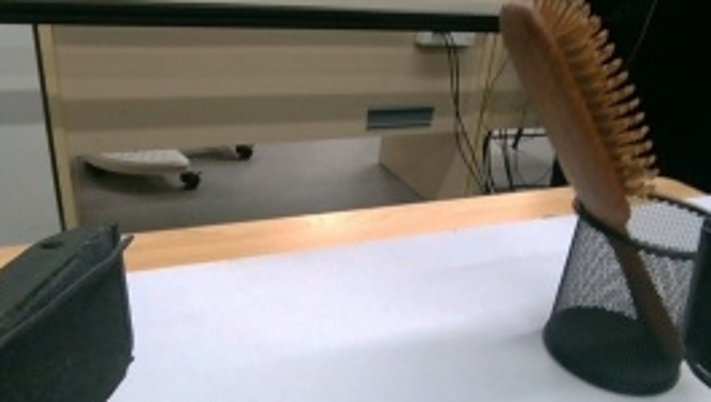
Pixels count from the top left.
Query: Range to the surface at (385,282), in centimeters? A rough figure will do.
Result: The depth is 43 cm.
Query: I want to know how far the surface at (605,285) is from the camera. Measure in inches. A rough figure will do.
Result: Roughly 13 in from the viewpoint.
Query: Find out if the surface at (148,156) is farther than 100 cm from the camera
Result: yep
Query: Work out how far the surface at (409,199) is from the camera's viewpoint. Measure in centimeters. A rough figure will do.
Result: The depth is 206 cm.
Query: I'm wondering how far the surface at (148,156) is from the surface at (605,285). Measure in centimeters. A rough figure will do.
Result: About 182 cm apart.
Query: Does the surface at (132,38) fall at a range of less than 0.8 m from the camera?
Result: nope
